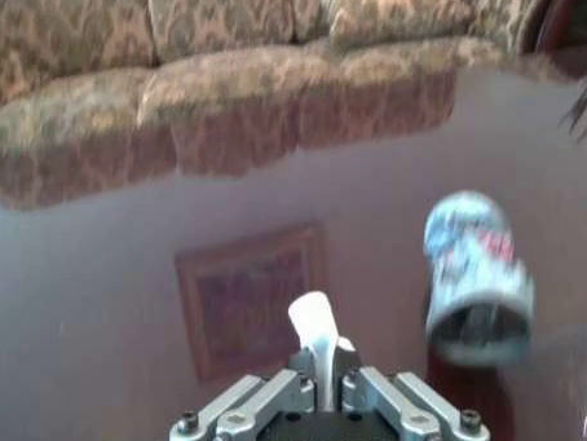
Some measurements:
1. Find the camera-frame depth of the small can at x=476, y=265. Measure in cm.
26.3 cm
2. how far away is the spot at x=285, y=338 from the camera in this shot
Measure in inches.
11.3 in
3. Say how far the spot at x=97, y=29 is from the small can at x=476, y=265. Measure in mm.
1598 mm
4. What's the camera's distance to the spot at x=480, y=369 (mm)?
252 mm
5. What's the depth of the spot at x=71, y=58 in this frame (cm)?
150.9 cm
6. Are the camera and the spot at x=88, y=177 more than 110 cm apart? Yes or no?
no
